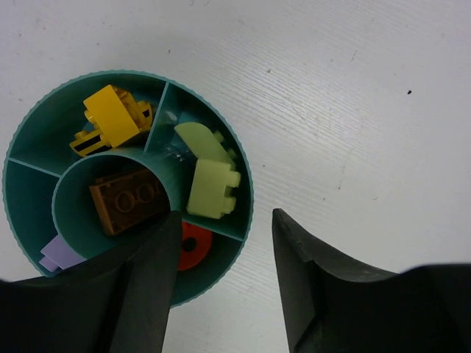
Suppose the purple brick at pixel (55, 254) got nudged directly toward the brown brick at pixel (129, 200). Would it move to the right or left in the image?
Right.
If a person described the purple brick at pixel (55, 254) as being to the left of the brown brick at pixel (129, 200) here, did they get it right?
Yes.
